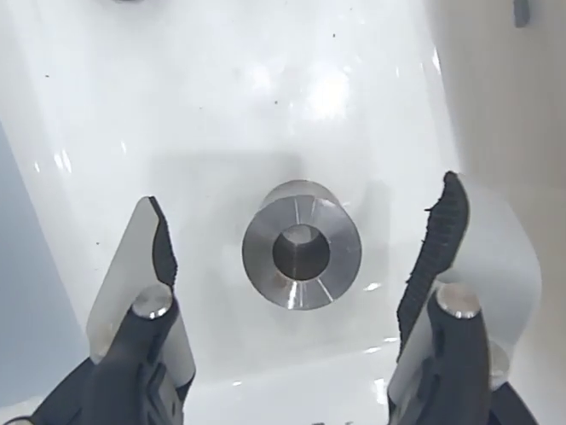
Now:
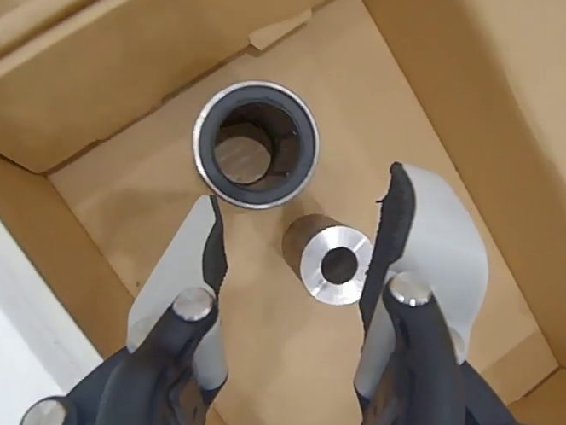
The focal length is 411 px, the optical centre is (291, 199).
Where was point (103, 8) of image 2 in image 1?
out of view
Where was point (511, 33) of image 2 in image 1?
out of view
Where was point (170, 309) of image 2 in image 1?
on the gripper
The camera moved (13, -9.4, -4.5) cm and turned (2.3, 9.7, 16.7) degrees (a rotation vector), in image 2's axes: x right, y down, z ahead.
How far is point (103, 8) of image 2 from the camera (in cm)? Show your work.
Match in image 1: out of view, so can't triangulate
Depth ~ 15.0 cm
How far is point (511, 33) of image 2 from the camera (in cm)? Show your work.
Match in image 1: out of view, so can't triangulate
Depth ~ 17.1 cm
